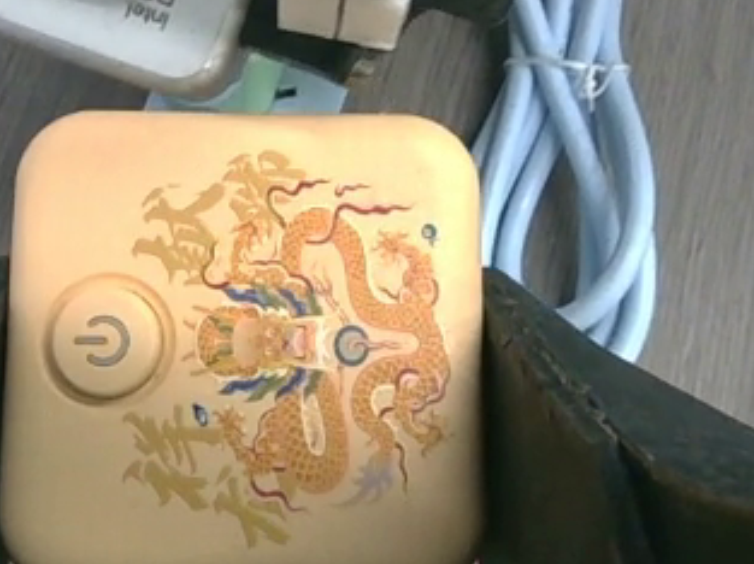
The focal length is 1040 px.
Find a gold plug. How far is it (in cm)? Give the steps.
Position in the image: (242, 353)
Endpoints: (5, 353), (479, 358)
Size in the image = √((479 − 5)² + (358 − 353)²) = 474 px
Physical size ≈ 5.3 cm
Distance from the camera = focal length × physical size ÷ size in the image = 1040 × 5.3 ÷ 474 = 11.6 cm
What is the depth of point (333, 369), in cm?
11.5
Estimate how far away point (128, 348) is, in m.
0.115
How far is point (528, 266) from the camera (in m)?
0.285
